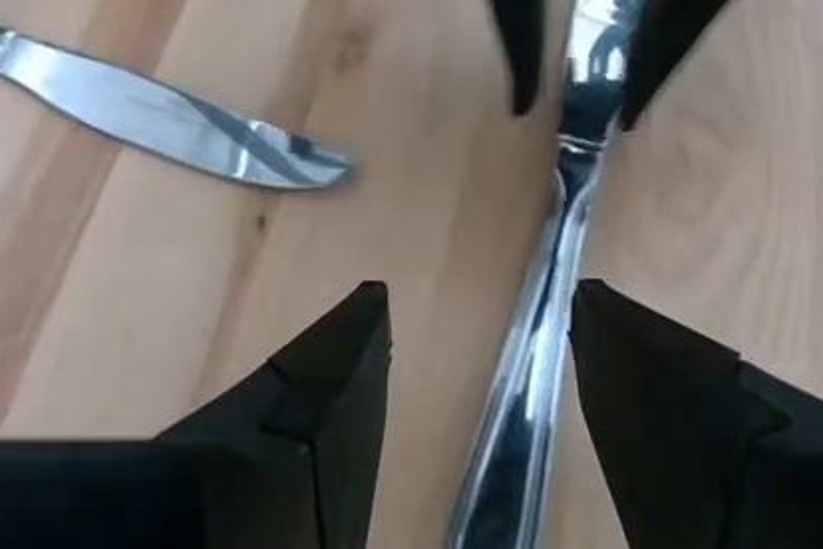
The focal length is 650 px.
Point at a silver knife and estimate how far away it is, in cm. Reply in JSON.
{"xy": [130, 106], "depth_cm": 18.2}
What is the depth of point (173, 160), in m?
0.18
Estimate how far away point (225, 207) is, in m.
0.17
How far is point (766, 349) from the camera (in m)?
0.16
